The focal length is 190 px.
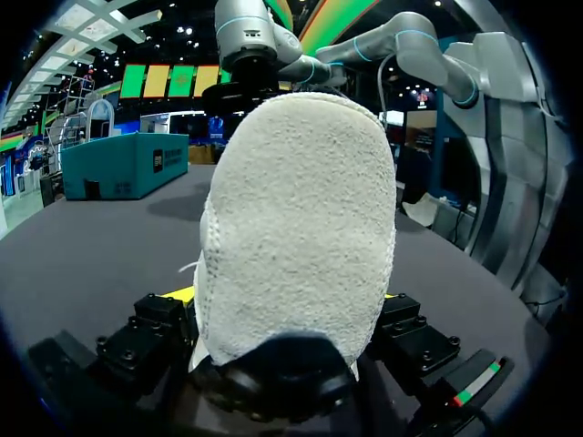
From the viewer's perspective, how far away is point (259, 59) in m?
0.208

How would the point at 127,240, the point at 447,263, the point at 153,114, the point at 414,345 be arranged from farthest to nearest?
the point at 153,114 → the point at 447,263 → the point at 127,240 → the point at 414,345

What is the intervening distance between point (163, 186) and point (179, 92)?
18.851 feet

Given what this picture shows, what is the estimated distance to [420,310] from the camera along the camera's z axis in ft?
0.417

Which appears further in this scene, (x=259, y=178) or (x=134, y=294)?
(x=134, y=294)

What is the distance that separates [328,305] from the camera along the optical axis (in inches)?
1.91

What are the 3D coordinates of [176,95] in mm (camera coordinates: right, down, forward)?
(-3129, -3537, 4065)

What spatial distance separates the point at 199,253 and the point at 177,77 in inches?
247.38

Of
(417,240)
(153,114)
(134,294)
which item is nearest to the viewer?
(134,294)

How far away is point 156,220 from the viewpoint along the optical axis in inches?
9.63

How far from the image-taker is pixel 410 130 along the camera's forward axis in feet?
9.007

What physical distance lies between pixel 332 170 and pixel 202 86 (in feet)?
20.066

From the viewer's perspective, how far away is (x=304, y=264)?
49 mm

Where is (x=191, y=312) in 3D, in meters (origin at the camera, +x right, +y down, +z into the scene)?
(-0.043, 0.043, 0.073)

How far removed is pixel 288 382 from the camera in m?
0.037

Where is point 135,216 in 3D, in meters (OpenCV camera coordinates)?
(-0.246, -0.003, 0.248)

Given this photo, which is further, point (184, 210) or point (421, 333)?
point (184, 210)

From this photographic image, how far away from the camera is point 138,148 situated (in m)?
0.289

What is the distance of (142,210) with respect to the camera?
27.1cm

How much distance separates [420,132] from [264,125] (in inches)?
145.97

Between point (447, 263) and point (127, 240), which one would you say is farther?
point (447, 263)

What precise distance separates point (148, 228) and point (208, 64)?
624.9 cm

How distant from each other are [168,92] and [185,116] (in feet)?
3.912
